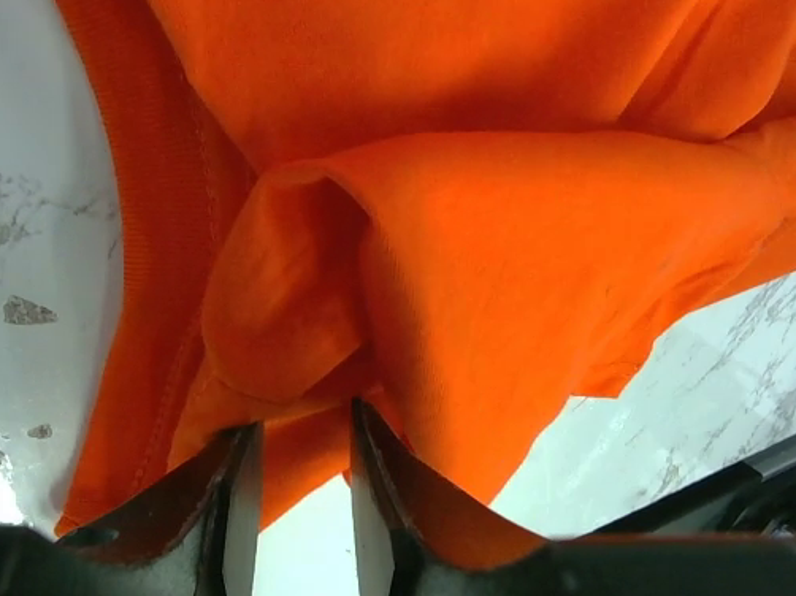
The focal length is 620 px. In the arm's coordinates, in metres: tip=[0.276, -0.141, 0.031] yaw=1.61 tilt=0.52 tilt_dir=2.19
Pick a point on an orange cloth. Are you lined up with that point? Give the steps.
Orange cloth: pixel (436, 186)
Where the gripper would land: (303, 416)
Error right in the picture ≈ 0.021 m
Error up in the picture ≈ 0.059 m
Picture right, in the arm's axes = (cos(yaw), sin(yaw)) = (cos(1.61), sin(1.61)) = (-0.039, 0.999)
Picture up, in the arm's axes = (-sin(yaw), cos(yaw)) = (-0.999, -0.039)
Move = error right × picture right + error up × picture up = 0.021 × (-0.039, 0.999) + 0.059 × (-0.999, -0.039) = (-0.060, 0.019) m
Goal = tip + move = (0.276, -0.141) + (-0.060, 0.019) = (0.216, -0.122) m
Length of the move = √((-0.060)² + 0.019²) = 0.063 m
Lined up (within 0.02 m)? 0.063 ≥ 0.02, so no
